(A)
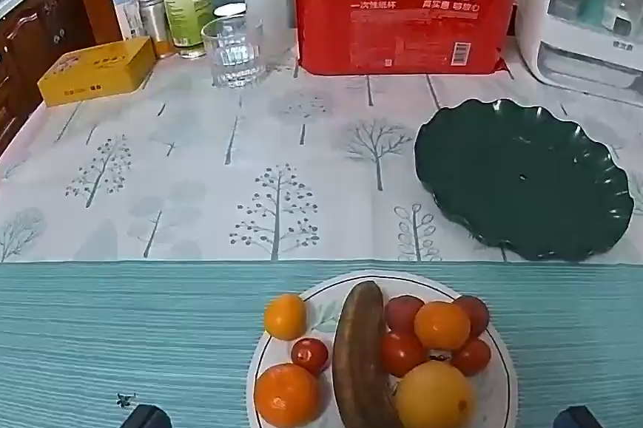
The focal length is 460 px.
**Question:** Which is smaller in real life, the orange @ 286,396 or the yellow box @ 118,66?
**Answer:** orange

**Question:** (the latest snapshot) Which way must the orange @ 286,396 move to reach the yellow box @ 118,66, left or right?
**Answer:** left

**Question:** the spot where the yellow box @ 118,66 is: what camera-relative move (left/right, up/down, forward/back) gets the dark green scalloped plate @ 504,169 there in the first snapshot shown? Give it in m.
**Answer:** left: 0.51 / up: 0.19 / forward: 0.08

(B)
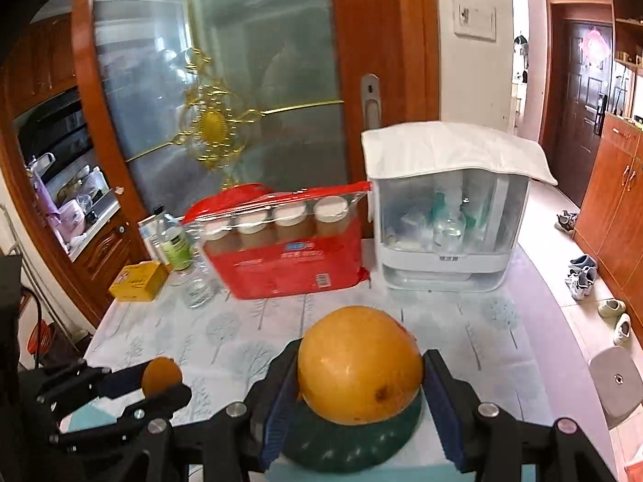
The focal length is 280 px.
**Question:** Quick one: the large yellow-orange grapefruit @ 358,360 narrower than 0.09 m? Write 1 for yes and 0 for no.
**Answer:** 1

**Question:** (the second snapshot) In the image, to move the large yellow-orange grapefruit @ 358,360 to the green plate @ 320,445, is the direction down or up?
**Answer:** down

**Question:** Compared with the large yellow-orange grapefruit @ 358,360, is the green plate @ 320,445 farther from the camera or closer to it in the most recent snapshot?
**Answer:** farther

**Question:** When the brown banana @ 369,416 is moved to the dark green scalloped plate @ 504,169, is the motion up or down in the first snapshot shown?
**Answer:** up

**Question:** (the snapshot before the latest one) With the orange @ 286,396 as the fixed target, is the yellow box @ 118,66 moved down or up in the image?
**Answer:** down

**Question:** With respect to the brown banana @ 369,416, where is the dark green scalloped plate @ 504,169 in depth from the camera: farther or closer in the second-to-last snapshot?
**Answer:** farther

